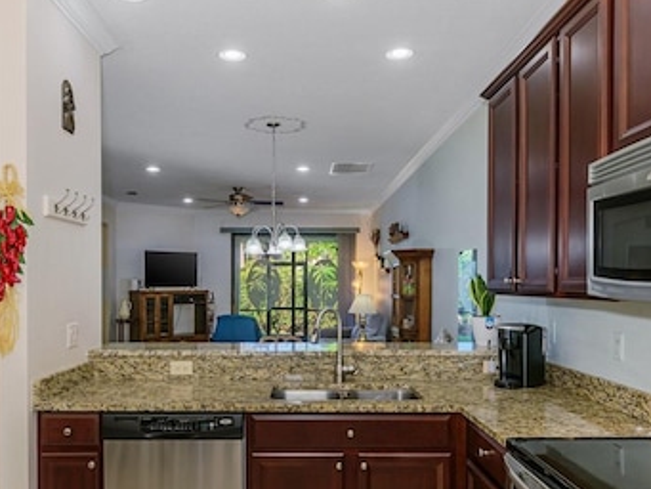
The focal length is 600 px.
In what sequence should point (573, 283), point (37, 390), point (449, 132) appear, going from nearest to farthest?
point (573, 283), point (37, 390), point (449, 132)

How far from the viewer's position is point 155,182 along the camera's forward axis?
25.0 ft

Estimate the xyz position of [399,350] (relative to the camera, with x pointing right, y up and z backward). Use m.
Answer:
(0.41, -0.59, -3.27)

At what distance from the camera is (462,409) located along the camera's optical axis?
8.14 ft

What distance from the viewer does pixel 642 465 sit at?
165 cm

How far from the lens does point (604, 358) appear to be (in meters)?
2.51

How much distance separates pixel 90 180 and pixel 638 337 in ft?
8.78

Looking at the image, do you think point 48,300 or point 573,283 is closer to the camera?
point 573,283

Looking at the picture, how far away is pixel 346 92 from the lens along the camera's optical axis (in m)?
4.30

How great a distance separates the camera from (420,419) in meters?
2.53

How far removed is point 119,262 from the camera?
9338mm

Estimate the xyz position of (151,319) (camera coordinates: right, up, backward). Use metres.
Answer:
(-2.63, -1.15, -8.85)

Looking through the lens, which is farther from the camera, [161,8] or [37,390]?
[161,8]

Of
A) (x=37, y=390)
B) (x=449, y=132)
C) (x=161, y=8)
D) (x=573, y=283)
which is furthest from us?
(x=449, y=132)

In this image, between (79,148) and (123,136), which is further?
(123,136)

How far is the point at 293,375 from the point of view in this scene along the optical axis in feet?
10.4

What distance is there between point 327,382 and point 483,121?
2.16 meters

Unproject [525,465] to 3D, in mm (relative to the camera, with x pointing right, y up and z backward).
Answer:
(597, -661, -1765)

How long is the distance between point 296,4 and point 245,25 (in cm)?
36

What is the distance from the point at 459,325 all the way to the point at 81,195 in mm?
2983

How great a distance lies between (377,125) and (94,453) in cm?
357

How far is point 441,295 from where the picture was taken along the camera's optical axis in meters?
5.23

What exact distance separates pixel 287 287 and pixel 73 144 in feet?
24.9
